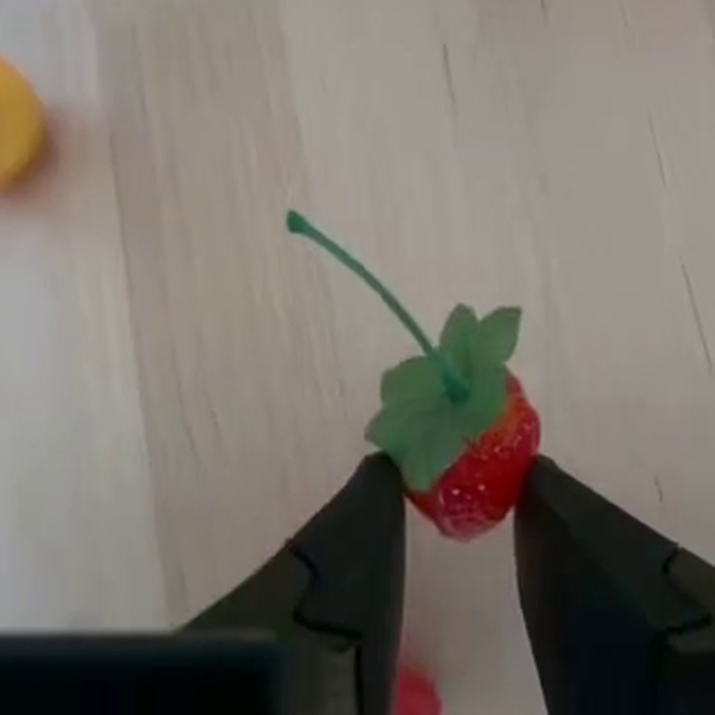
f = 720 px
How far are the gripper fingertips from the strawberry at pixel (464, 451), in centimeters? 1.3
